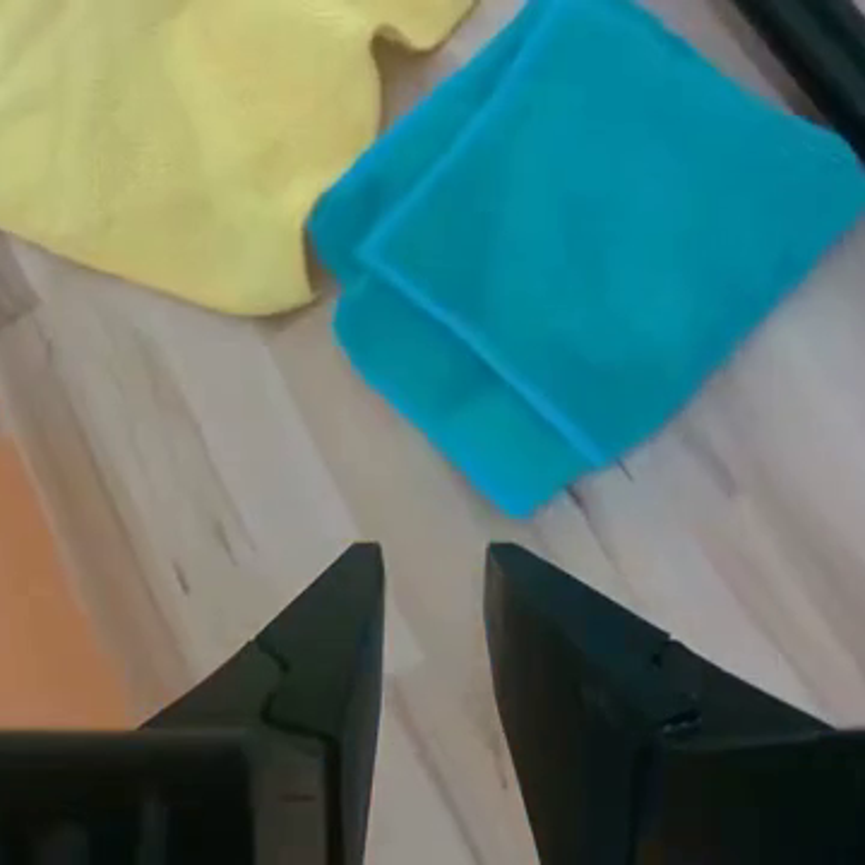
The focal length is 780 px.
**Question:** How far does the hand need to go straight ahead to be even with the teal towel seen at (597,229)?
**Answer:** approx. 19.5 cm

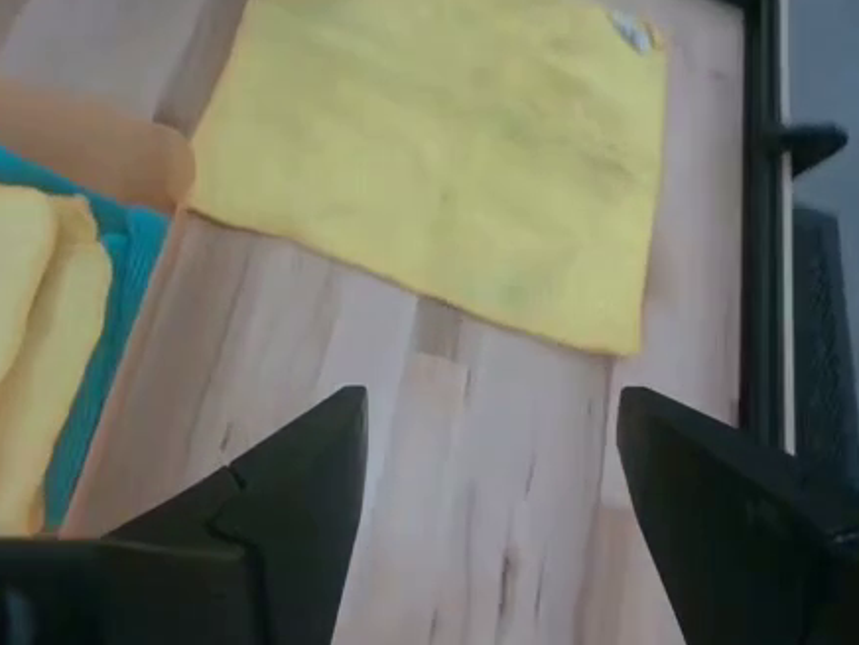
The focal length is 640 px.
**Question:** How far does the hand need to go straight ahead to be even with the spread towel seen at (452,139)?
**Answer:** approx. 33.5 cm

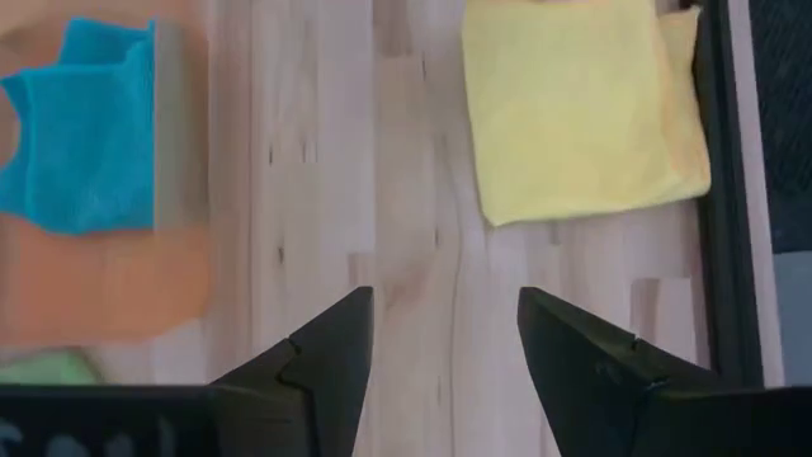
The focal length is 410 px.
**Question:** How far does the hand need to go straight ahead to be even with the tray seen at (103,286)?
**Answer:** approx. 18.9 cm

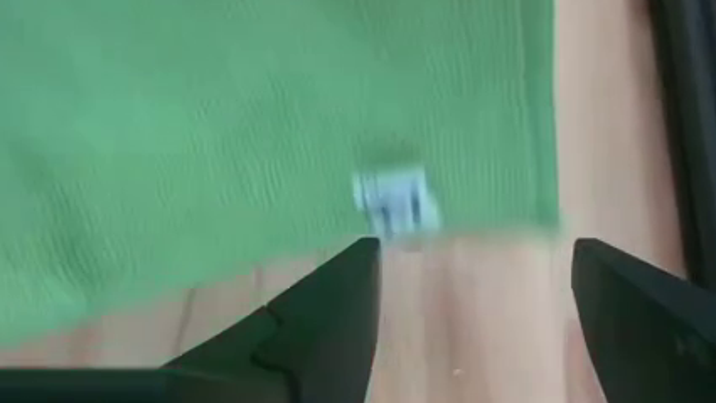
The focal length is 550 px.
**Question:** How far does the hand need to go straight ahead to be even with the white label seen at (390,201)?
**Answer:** approx. 6.8 cm

